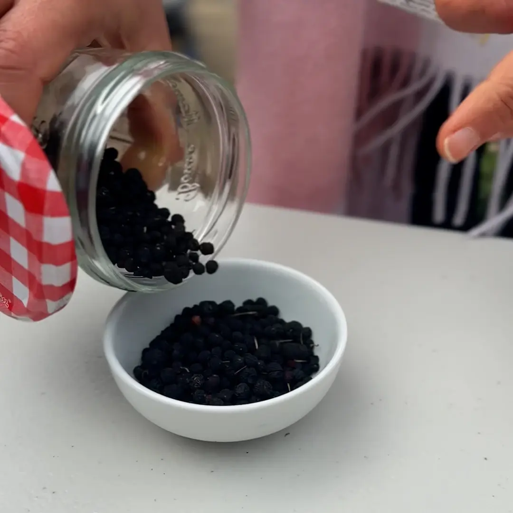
width check, the jar rim near <100, 128> vs 0.1 m: is it wider
No.
Compute the real length of the pile of berries near <229, 354>.
~0.069 m.
Let me know the length of the bowl rim near <234, 408>.
~0.085 m.
